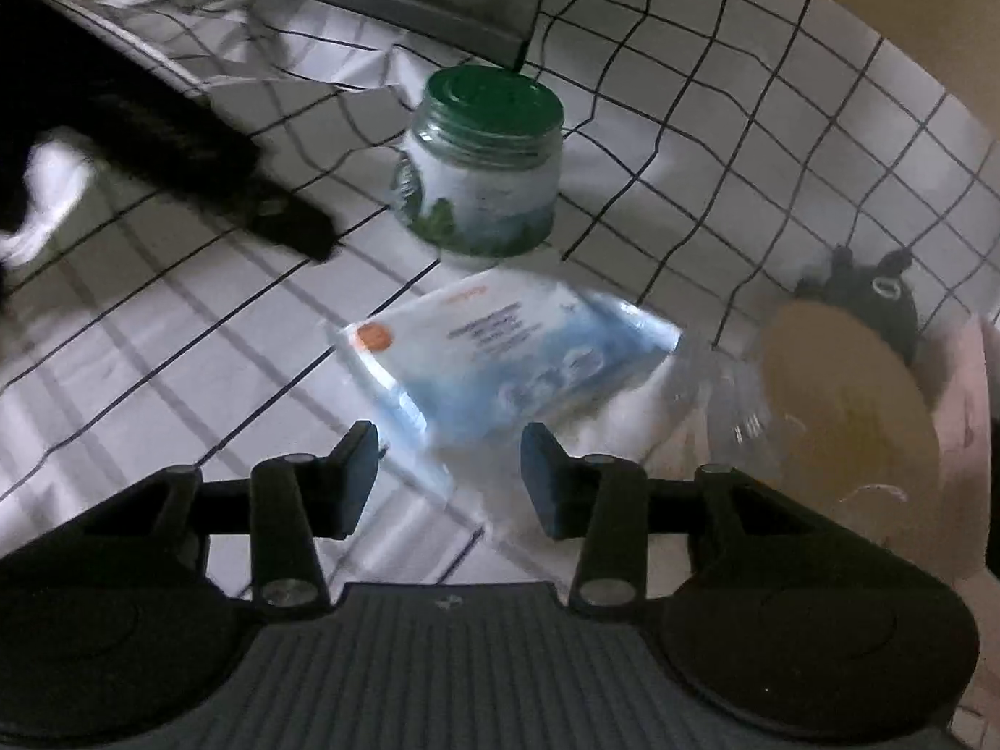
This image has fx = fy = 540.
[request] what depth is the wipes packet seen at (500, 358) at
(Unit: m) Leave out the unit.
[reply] 0.219
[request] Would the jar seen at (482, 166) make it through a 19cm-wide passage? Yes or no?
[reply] yes
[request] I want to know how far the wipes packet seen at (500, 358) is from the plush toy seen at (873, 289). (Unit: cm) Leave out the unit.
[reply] 19.8
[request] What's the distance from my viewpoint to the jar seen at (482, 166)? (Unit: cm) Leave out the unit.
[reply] 23.5
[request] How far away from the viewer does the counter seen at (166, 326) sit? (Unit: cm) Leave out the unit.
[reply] 19.9
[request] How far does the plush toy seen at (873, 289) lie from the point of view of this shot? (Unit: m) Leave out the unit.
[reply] 0.216
